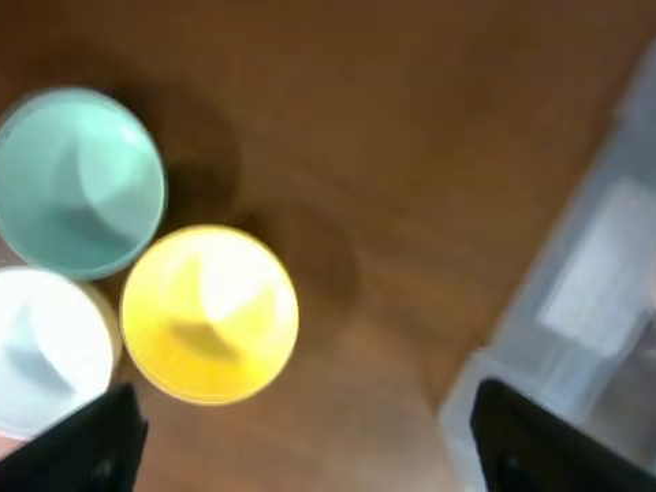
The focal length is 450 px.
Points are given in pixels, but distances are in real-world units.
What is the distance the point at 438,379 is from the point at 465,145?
0.598 ft

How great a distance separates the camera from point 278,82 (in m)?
0.33

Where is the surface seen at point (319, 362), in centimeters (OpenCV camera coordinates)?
(-0.7, 9.2, 34.9)

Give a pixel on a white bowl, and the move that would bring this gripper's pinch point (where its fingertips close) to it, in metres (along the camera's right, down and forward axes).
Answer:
(25,349), offset (-0.236, 0.048, 0.246)

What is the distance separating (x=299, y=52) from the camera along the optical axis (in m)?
0.33

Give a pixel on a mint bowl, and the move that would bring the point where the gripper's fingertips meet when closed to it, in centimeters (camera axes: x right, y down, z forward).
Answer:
[75, 182], offset (-18.9, -8.3, 23.7)

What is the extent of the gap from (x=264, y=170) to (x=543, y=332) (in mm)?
250

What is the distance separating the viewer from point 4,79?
1.070 feet

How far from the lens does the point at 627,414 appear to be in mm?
357

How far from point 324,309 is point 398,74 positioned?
0.19 m

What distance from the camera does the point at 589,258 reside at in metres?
0.35

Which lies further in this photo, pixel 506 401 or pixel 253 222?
pixel 253 222

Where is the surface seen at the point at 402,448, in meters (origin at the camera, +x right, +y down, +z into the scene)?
(0.060, 0.163, 0.356)

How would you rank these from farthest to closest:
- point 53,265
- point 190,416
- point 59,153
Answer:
point 190,416, point 59,153, point 53,265

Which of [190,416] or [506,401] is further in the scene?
[190,416]

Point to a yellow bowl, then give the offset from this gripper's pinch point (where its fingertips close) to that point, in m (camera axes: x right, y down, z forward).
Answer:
(209, 316), offset (-0.088, 0.021, 0.247)

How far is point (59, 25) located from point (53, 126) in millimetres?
83

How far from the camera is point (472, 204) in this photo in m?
0.34

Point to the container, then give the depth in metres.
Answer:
(611,274), 0.348 metres

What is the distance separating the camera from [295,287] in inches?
13.54

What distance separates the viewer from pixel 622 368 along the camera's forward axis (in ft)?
1.16
